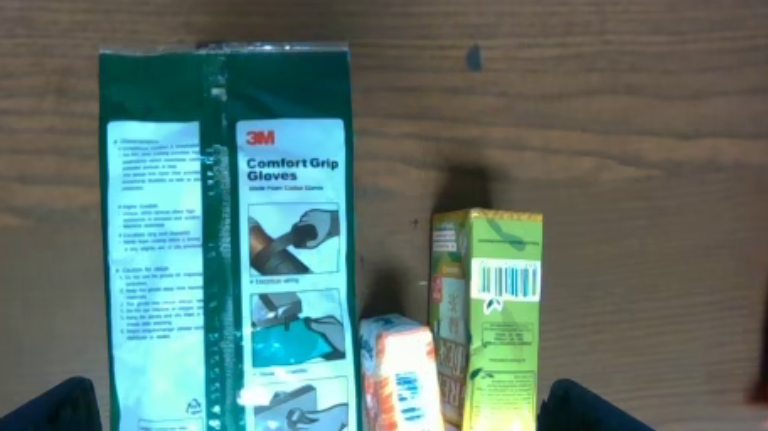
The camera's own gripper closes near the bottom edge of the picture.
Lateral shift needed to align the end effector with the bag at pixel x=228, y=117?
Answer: 0.048 meters left
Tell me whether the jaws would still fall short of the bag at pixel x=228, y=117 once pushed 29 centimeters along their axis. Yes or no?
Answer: No
